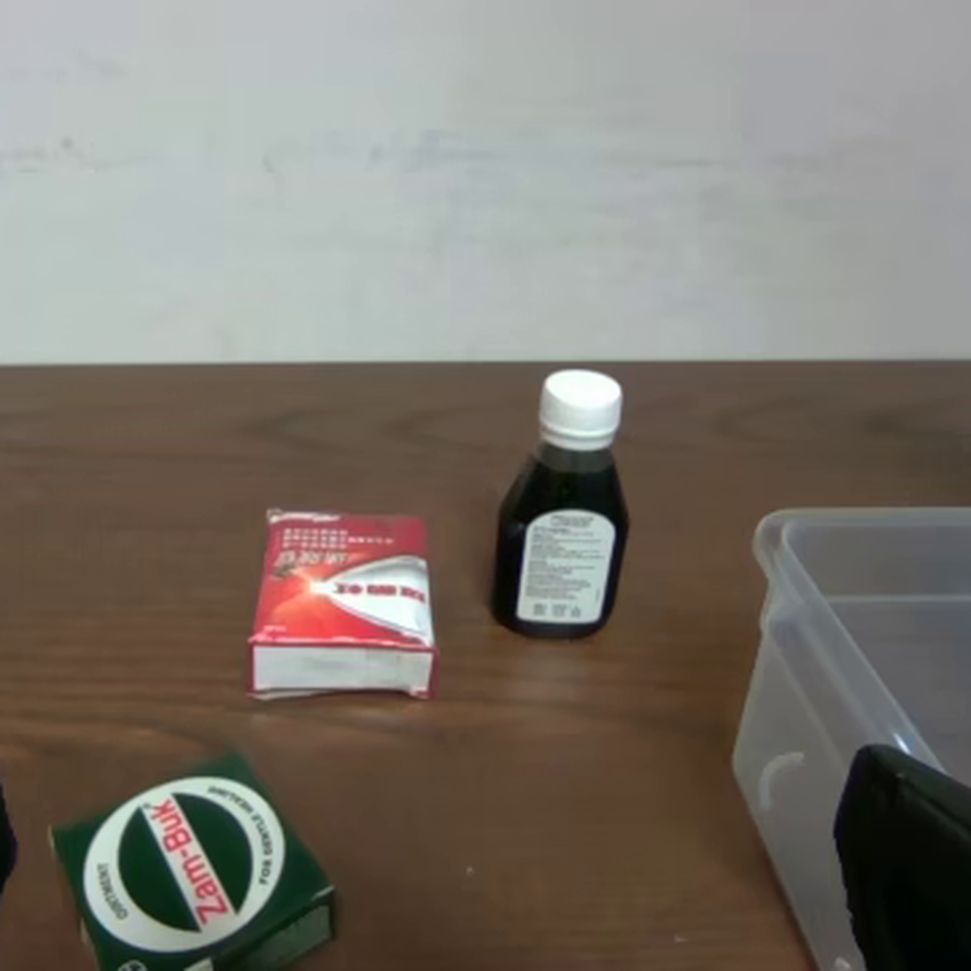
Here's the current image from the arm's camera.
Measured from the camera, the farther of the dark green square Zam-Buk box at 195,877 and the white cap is the white cap.
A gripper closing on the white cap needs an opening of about 1.1 inches.
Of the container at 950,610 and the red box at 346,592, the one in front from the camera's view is the container.
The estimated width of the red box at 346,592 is 2.6 inches.
